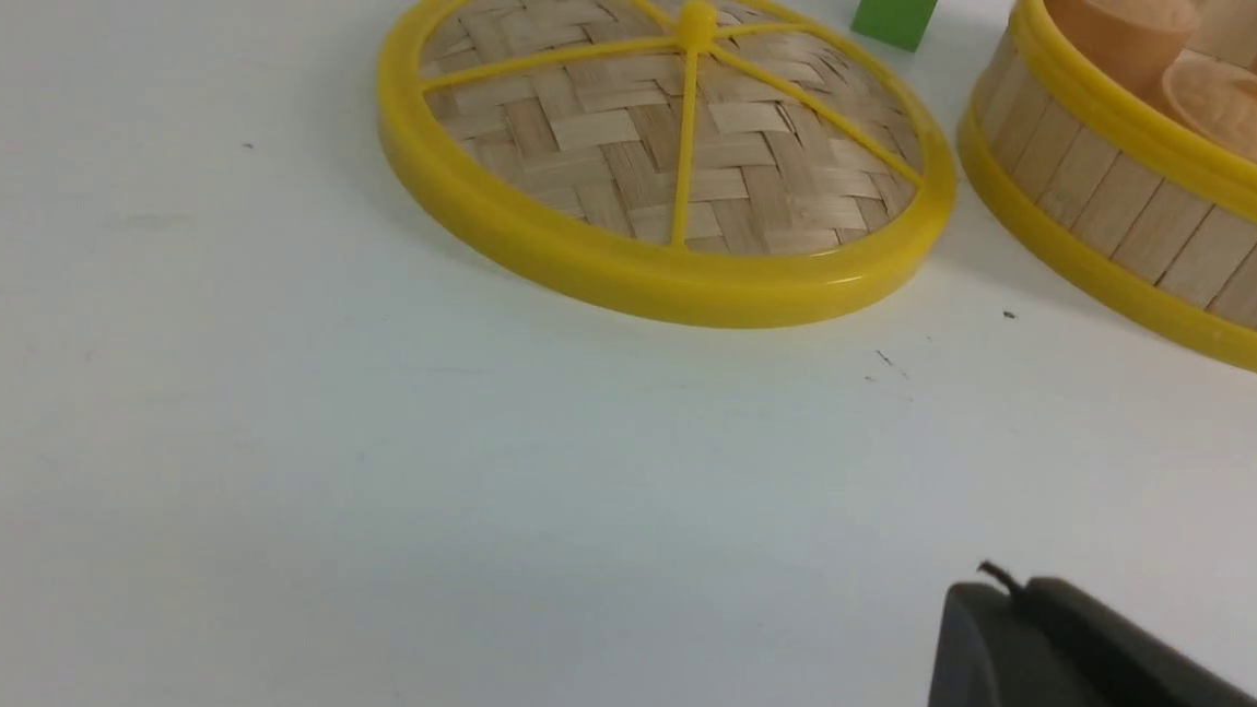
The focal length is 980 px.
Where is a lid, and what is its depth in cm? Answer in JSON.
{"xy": [672, 164], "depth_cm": 32.5}
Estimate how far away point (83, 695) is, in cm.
19.6
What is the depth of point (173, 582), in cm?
21.6
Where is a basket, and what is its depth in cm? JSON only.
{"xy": [1120, 218], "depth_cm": 35.2}
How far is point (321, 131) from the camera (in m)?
0.346
